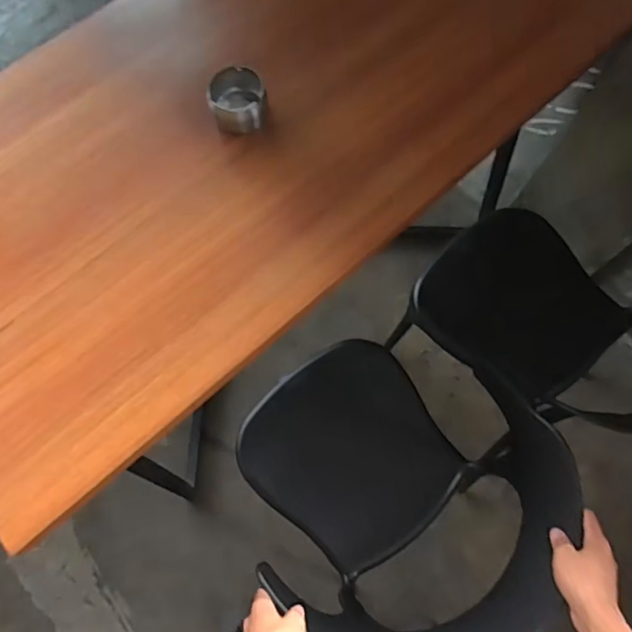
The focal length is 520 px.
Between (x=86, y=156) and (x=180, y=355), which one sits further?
(x=86, y=156)

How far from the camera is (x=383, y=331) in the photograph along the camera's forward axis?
1.493 metres

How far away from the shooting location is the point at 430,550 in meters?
1.286

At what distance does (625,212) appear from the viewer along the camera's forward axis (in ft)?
3.719

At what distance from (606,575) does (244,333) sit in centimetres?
49.9

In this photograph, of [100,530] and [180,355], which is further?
[100,530]

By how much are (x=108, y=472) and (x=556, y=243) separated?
970 mm

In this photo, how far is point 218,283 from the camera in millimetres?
701

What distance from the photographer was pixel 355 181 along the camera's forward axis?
2.420 feet

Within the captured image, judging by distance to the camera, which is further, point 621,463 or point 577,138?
point 621,463

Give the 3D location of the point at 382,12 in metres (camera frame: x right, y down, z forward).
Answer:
(0.105, -0.483, 0.831)

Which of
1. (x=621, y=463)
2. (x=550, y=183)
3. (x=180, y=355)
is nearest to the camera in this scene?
(x=180, y=355)

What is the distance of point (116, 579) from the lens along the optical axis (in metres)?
1.268

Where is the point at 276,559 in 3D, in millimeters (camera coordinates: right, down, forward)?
(-99, 607, 1306)

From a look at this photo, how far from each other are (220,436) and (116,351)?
29.14 inches

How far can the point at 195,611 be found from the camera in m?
1.265

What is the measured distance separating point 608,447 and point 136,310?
1330 mm

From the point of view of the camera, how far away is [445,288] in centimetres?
103.9

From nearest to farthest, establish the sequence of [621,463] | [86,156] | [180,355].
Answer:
[180,355], [86,156], [621,463]

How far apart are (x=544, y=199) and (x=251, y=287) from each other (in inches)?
35.90

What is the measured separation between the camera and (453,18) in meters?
0.792

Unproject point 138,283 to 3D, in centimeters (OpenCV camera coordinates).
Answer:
(-23.8, -4.3, 70.3)

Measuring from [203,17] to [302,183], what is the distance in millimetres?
355
